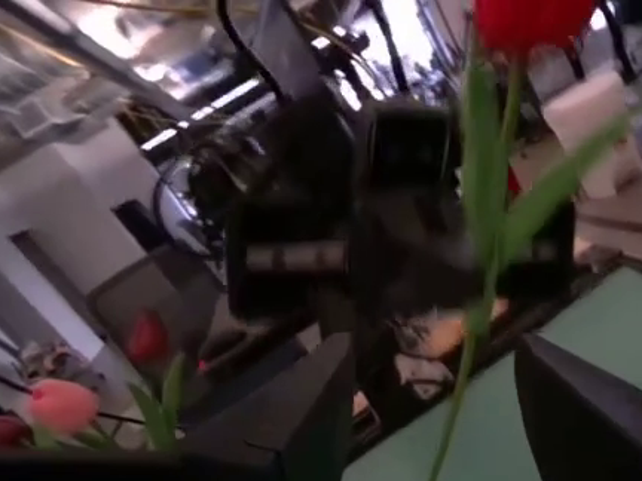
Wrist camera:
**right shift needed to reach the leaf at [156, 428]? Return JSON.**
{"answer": false}

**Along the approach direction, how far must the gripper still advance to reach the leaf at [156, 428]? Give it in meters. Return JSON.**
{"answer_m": 0.268}

